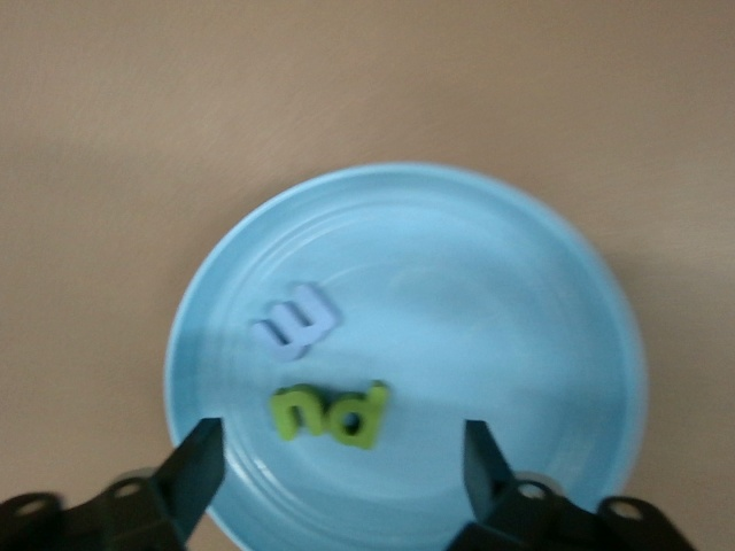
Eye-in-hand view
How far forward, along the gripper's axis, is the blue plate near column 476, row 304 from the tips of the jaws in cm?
4.2 cm
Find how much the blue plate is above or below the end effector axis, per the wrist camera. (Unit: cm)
Up 4.8 cm
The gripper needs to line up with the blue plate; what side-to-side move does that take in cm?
Right 5.8 cm
